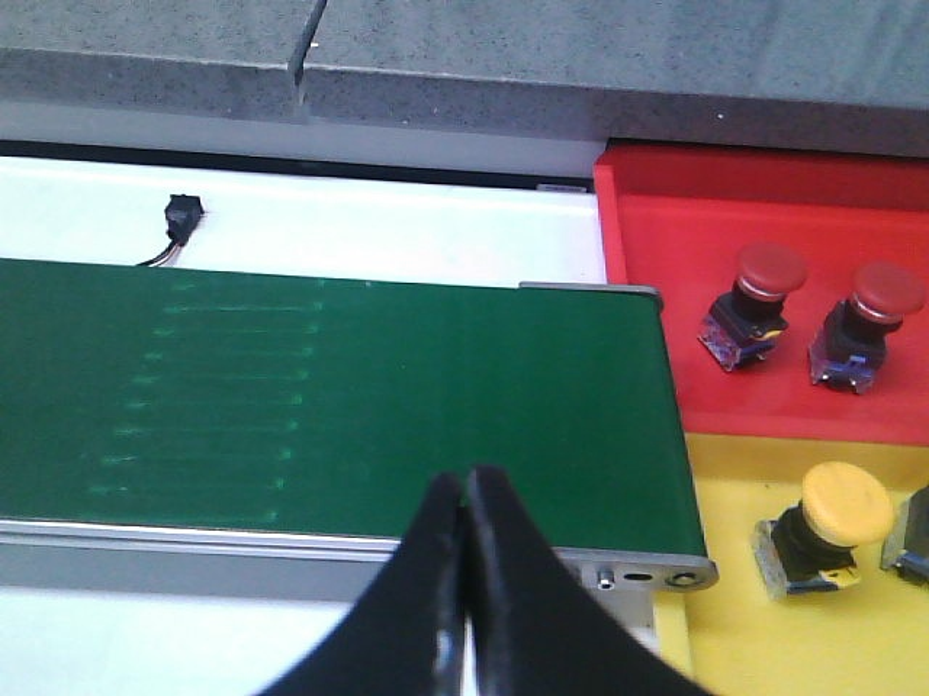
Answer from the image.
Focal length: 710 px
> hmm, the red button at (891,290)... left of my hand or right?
Right.
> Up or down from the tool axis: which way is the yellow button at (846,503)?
Down.
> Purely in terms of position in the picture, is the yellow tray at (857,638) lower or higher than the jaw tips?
Lower.
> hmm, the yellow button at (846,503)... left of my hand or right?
Right.
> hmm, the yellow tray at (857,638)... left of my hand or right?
Right.
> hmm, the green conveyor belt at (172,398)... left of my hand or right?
Left.
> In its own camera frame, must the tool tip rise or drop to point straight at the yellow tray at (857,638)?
Down.
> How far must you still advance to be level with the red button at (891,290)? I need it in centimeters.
Approximately 27.2 cm.
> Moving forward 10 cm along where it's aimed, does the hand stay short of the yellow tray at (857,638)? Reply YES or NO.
YES.
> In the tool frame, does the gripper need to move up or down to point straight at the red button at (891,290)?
Down.
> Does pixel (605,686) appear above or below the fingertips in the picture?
Below.
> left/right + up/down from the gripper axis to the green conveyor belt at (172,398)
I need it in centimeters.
Left 13.9 cm, down 7.6 cm.
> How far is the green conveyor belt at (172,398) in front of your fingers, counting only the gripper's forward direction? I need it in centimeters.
Approximately 20.5 cm.
